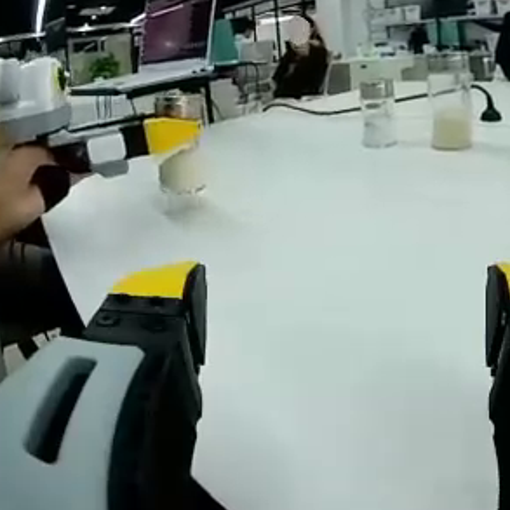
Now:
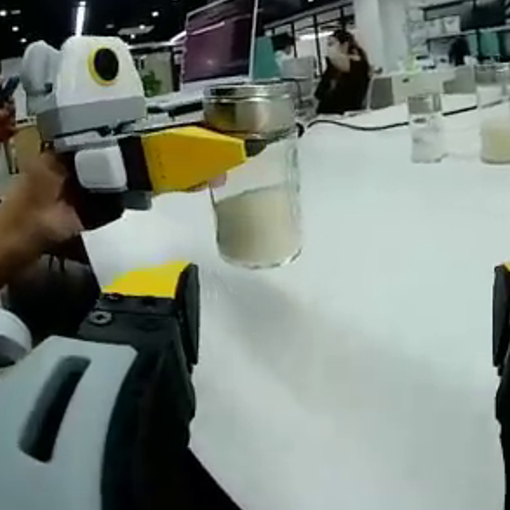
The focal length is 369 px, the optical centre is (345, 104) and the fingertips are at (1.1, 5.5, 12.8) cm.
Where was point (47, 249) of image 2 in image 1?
[12, 236]
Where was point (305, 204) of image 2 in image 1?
[258, 186]
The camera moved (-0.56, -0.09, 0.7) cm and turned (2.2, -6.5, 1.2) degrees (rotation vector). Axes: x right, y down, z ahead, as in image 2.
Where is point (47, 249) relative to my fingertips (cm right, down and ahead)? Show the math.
Same point in image 1: (12, 236)
Lens distortion: too large to triangulate
Depth ~ 18.5 cm
Right of the camera ~ -21.5 cm
Down from the camera ~ 10.5 cm
Offset = (right, down, depth) - fingertips = (-21.5, 10.5, 18.5) - (1.1, 5.5, 12.8) = (-22.6, 5.0, 5.7) cm
Would the fingertips close on that exact spot? no
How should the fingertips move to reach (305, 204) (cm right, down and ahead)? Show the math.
Same point in image 1: (258, 186)
Lens distortion: small
Without the rotation = (258, 186) rotated by (-2.2, 6.5, -1.2) degrees = (302, 201)
Parallax in x = 302 - 305 = -3 px, too small to triangulate
Depth ~ 37.9 cm
Right of the camera ~ -4.3 cm
Down from the camera ~ 10.6 cm
Offset = (right, down, depth) - fingertips = (-4.3, 10.6, 37.9) - (1.1, 5.5, 12.8) = (-5.4, 5.1, 25.1) cm
Would the fingertips close on that exact spot? no
